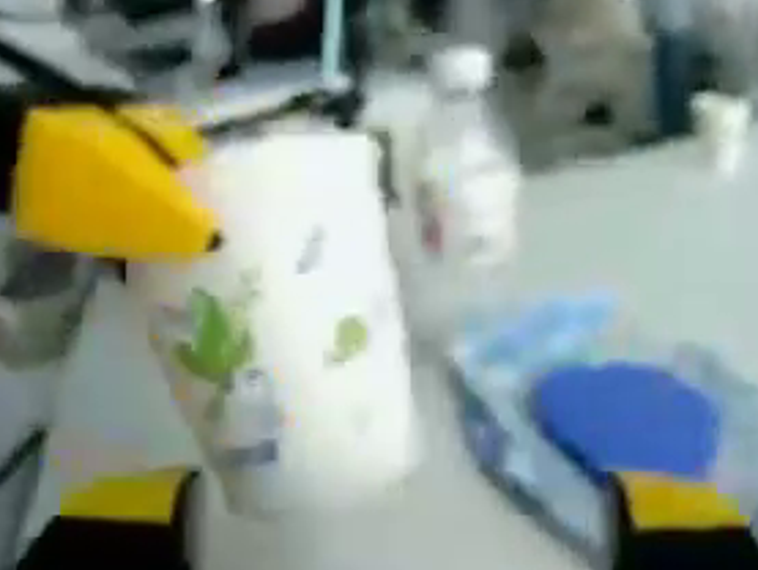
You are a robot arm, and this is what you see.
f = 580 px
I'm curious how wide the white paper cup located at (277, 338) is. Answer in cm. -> 6.2 cm
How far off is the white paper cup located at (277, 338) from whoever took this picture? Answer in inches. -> 4.9 in
